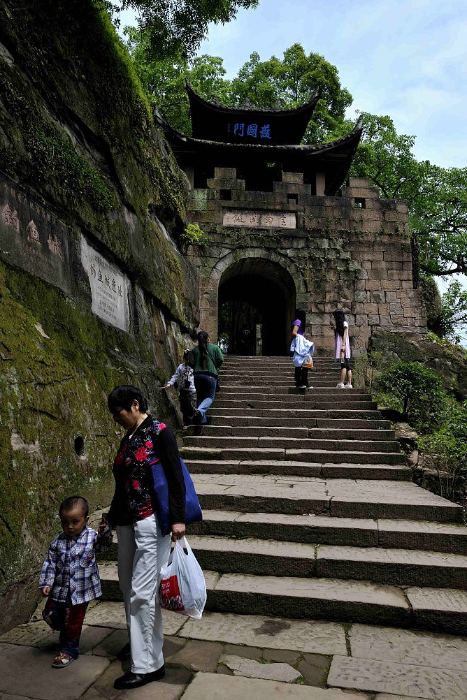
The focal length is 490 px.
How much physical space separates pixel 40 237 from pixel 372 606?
3787 millimetres

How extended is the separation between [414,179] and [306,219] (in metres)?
9.00

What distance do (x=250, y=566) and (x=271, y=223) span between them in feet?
35.3

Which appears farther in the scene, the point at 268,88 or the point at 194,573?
the point at 268,88

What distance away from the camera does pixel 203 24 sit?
745cm

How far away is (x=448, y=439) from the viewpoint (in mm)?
6101

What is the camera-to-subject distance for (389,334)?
1105cm

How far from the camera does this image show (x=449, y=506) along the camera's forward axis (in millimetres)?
4013

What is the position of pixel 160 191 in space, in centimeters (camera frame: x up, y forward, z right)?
(268, 813, -123)

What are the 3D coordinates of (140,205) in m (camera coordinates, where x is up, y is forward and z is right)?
(2.06, 6.88, -1.33)

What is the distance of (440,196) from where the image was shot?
19.2 m

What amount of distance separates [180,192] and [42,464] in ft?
24.6

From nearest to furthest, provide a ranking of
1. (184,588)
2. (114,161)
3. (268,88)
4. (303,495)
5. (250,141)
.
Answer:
1. (184,588)
2. (303,495)
3. (114,161)
4. (250,141)
5. (268,88)

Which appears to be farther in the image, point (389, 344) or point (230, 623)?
point (389, 344)

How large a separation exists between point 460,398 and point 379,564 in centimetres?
839

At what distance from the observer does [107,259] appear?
5.56 metres

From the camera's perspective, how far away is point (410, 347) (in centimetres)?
1089

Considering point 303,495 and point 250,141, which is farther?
point 250,141

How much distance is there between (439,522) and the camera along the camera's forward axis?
3983mm

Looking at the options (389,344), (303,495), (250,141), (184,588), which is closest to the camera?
(184,588)

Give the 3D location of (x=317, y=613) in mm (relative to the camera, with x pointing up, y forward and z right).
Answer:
(-1632, 3027, 517)

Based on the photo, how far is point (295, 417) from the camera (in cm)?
716

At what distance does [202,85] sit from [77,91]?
1729 cm
